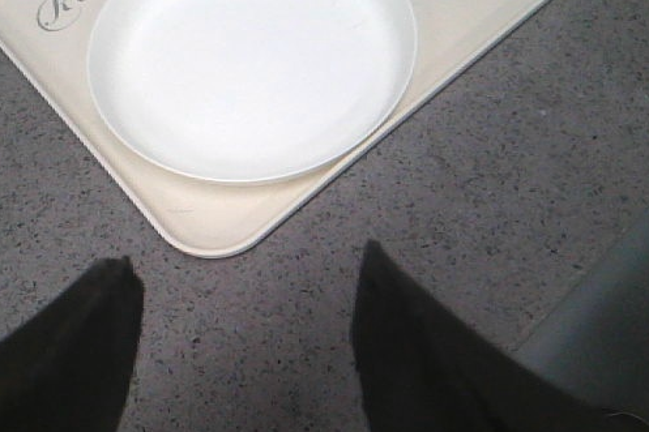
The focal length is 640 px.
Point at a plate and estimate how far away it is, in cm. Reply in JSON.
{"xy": [251, 52], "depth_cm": 37.3}
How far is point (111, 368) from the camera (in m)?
0.103
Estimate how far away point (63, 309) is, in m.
0.095
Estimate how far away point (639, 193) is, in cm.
30.6
